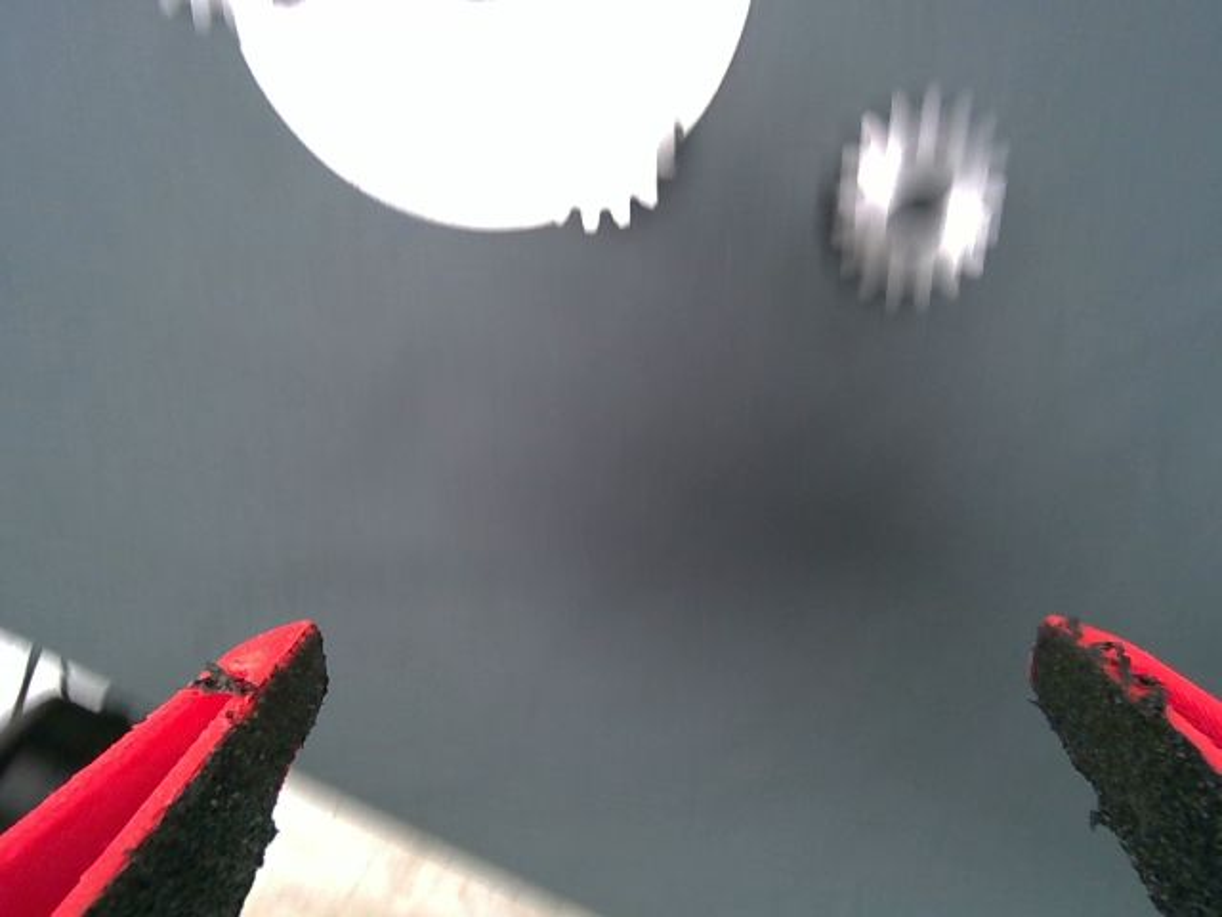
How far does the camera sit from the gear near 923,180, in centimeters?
19.0cm
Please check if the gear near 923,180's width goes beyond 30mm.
yes
